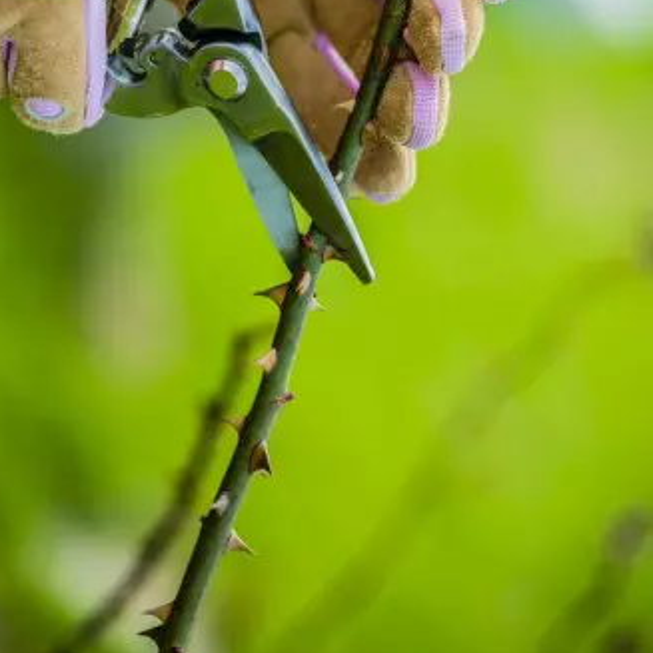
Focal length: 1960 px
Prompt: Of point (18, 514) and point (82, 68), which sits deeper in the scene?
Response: point (18, 514)

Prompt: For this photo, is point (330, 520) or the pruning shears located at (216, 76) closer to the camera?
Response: the pruning shears located at (216, 76)

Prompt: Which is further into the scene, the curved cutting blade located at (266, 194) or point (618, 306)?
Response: point (618, 306)

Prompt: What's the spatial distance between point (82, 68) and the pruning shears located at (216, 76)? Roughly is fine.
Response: ~2 inches

